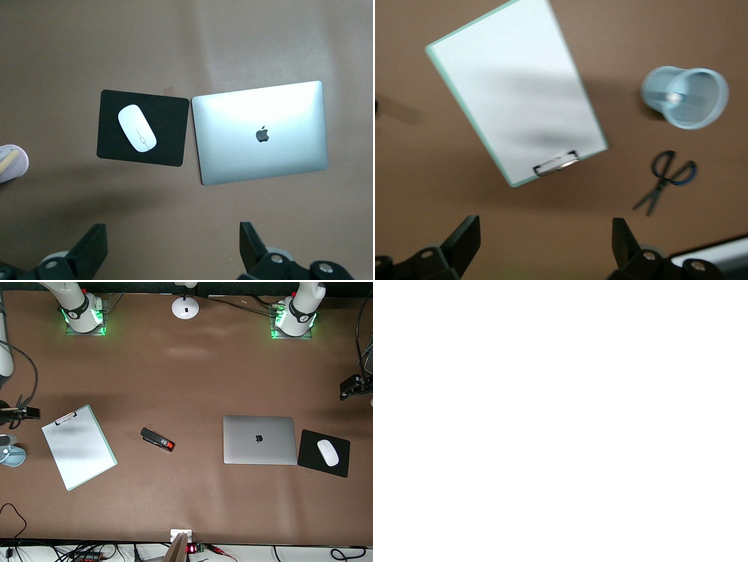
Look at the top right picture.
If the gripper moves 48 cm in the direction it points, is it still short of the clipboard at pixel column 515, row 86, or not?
No

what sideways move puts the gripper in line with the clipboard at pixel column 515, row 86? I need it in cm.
Left: 7.4 cm

